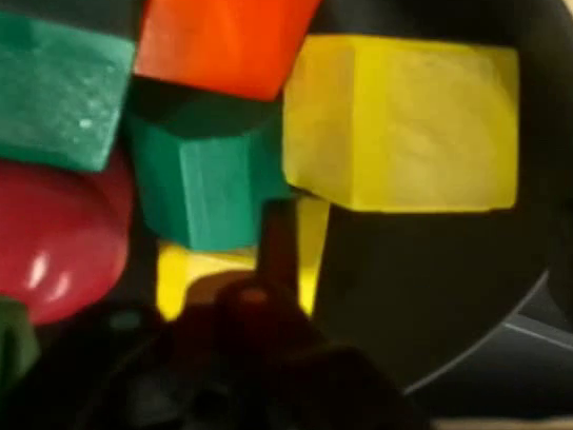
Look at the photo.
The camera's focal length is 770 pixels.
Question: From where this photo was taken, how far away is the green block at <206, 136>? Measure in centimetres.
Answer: Depth: 17.5 centimeters.

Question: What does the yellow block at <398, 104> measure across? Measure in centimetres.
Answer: It's about 3.4 centimeters across.

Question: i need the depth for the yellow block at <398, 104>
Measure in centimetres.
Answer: Depth: 15.4 centimeters.

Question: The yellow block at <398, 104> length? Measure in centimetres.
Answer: 5.1 centimeters or so.

